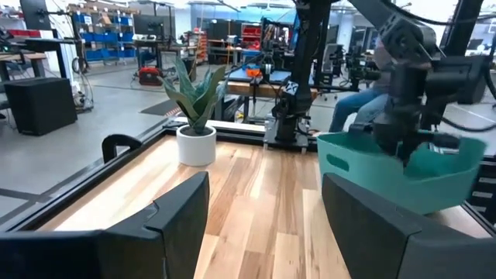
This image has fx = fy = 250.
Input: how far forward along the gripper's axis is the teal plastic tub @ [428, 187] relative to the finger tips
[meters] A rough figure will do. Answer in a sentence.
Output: The gripper's remaining advance to be level with the teal plastic tub is 0.25m.
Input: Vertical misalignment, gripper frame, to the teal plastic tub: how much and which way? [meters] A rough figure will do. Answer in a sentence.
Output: In the end effector frame, the vertical misalignment between the approach axis and the teal plastic tub is 0.15m down.
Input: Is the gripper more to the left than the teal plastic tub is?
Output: yes
